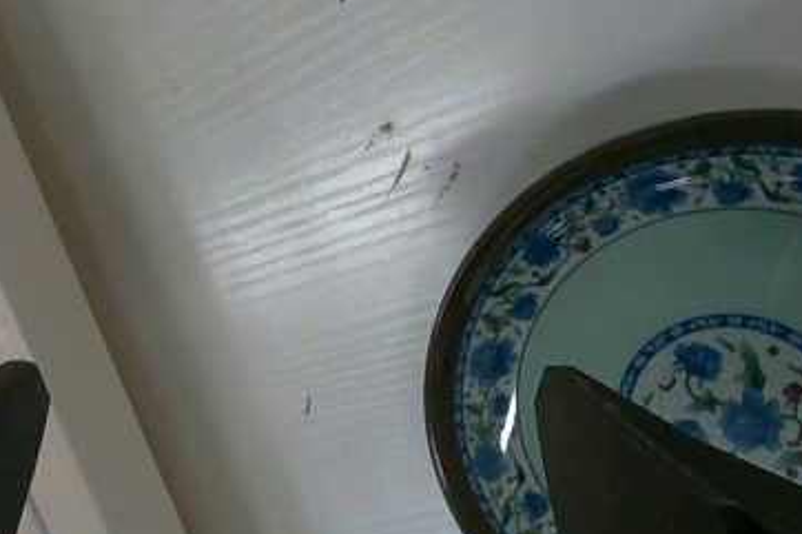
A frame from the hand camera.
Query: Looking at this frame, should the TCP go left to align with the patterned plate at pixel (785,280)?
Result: No
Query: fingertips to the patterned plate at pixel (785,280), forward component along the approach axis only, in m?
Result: 0.048
